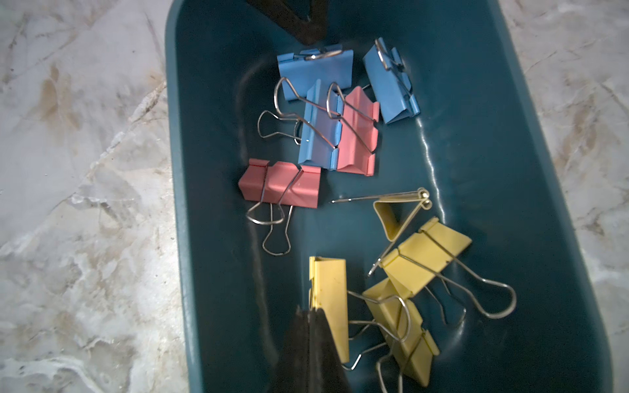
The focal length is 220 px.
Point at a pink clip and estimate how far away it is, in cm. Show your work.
Location: (302, 195)
Opposite edges: (240, 178), (318, 188)
Size in the image = √((318 - 240)² + (188 - 178)²) = 79 px
True size ≈ 5.1 cm
Distance = focal length · true size / size in the image = 220 · 5.1 / 79 = 14.2 cm
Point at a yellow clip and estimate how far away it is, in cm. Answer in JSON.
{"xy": [328, 276], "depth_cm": 12.0}
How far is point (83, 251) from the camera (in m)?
0.154
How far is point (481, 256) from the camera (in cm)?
13.4
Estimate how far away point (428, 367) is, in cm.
12.7
